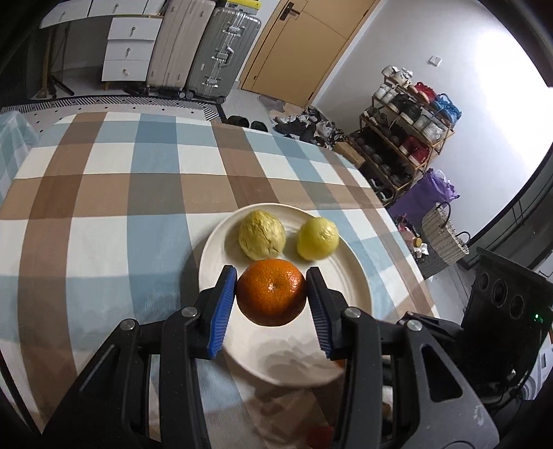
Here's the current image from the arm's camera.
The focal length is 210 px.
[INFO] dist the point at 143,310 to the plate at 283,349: 12.8 cm
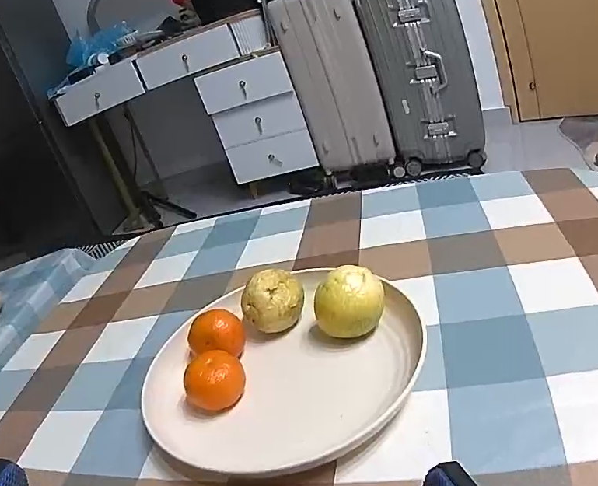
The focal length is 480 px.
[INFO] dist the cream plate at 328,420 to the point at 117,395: 18.6 cm
